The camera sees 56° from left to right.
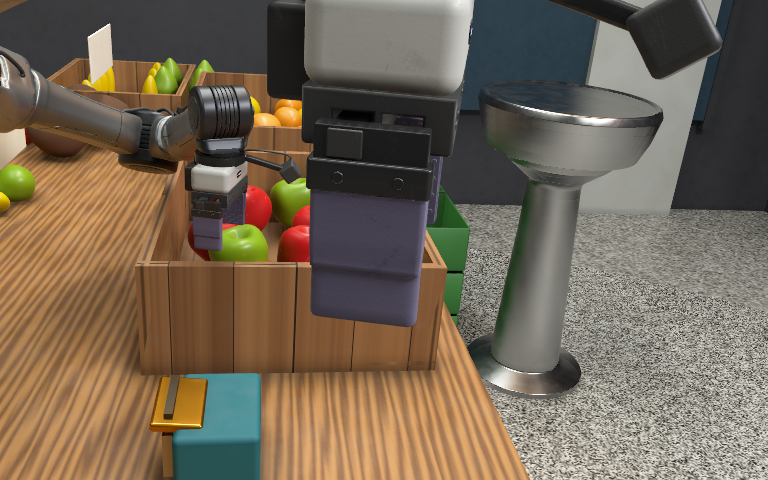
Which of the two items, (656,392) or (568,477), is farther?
(656,392)

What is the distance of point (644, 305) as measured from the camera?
3357 mm

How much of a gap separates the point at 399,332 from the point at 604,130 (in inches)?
50.18

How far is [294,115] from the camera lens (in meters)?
2.168

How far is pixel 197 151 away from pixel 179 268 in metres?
0.167

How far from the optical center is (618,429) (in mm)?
2459

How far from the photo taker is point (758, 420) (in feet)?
8.447

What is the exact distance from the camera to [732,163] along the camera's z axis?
4.637 m

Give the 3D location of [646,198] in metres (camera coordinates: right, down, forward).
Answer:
(1.632, -0.258, 4.516)

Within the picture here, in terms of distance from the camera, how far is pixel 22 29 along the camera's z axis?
3.700 m

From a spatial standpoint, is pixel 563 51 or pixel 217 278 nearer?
pixel 217 278

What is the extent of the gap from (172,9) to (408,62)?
3877mm

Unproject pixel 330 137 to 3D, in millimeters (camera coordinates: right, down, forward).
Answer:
(-17, -33, 235)

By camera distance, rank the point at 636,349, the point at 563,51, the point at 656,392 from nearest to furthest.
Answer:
1. the point at 656,392
2. the point at 636,349
3. the point at 563,51

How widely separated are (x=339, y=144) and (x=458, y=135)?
4.114m

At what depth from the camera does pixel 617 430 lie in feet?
8.050

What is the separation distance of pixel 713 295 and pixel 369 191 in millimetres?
3662

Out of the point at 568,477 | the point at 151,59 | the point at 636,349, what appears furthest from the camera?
the point at 151,59

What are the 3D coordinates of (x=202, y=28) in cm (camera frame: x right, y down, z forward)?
(-95.7, -111.5, 383.1)

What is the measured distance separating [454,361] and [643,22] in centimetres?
98.7

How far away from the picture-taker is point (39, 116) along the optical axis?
103.5cm

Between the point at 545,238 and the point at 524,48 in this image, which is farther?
the point at 524,48

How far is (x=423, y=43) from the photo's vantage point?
0.762 feet
